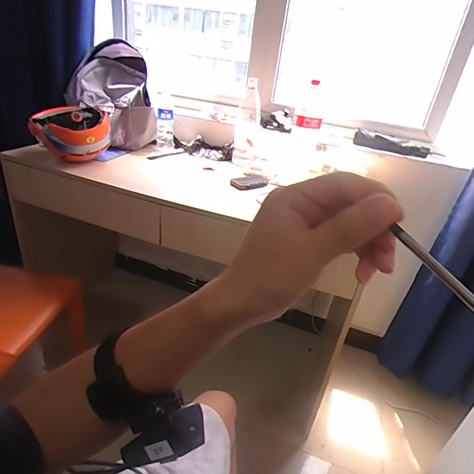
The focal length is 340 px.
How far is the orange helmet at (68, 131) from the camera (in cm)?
115.4
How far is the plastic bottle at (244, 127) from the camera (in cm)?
129.0
